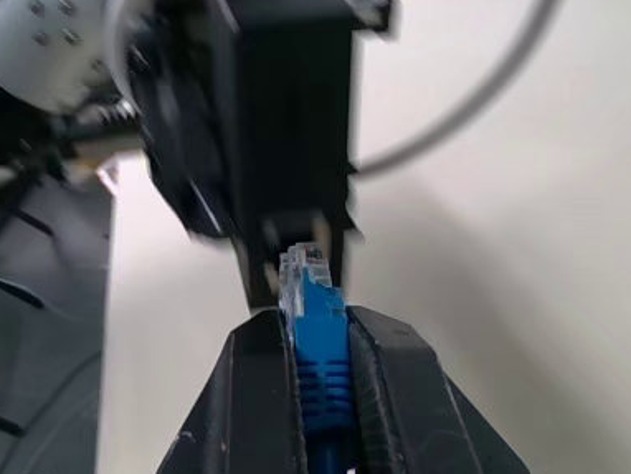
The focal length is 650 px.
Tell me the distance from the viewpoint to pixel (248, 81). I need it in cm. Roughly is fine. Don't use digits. Twelve centimetres
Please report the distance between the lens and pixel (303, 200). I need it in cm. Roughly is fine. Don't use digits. Fourteen centimetres
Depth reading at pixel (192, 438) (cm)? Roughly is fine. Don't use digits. Seven centimetres
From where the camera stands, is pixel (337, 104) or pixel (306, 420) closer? Pixel (306, 420)
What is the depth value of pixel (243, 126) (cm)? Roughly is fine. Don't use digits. Thirteen centimetres
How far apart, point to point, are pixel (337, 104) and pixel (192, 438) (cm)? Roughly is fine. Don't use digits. Eight centimetres
